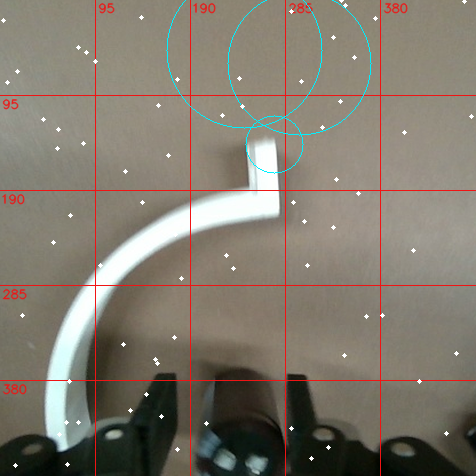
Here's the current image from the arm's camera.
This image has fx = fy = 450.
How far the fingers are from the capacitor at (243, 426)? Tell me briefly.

I'd put it at 3.1 cm.

